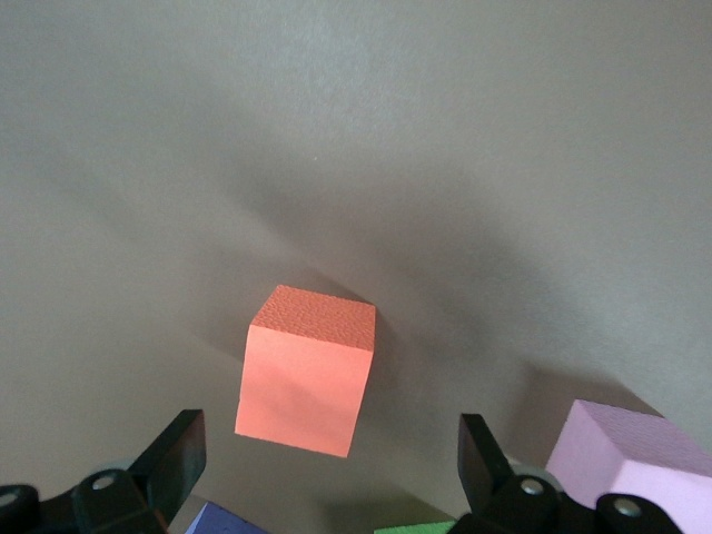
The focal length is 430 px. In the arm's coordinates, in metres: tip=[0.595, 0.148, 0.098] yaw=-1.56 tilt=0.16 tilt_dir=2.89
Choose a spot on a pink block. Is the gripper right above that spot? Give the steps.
Pink block: at (309, 339)
Spot straight below the gripper: (342, 376)
Offset right in the image ≈ -0.015 m
Offset up in the image ≈ 0.019 m
Image right, in the arm's axes = (cos(yaw), sin(yaw)) = (cos(-1.56), sin(-1.56)) = (0.011, -1.000)
Image up, in the arm's axes = (-sin(yaw), cos(yaw)) = (1.000, 0.011)
Move = offset right × image right + offset up × image up = -0.015 × (0.011, -1.000) + 0.019 × (1.000, 0.011) = (0.019, 0.015) m
Target = tip + move = (0.595, 0.148) + (0.019, 0.015) = (0.614, 0.163) m
Distance to move = √(0.019² + 0.015²) = 0.024 m
Lined up (within 0.02 m)? 0.024 ≥ 0.02, so no
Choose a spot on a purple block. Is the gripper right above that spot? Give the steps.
Purple block: at (211, 517)
Spot straight below the gripper: (342, 376)
Offset right in the image ≈ -0.100 m
Offset up in the image ≈ -0.138 m
Image right, in the arm's axes = (cos(yaw), sin(yaw)) = (cos(-1.56), sin(-1.56)) = (0.011, -1.000)
Image up, in the arm's axes = (-sin(yaw), cos(yaw)) = (1.000, 0.011)
Move = offset right × image right + offset up × image up = -0.100 × (0.011, -1.000) + (-0.138) × (1.000, 0.011) = (-0.139, 0.098) m
Target = tip + move = (0.595, 0.148) + (-0.139, 0.098) = (0.456, 0.246) m
Distance to move = √((-0.139)² + 0.098²) = 0.170 m
Lined up (within 0.02 m)? 0.170 ≥ 0.02, so no
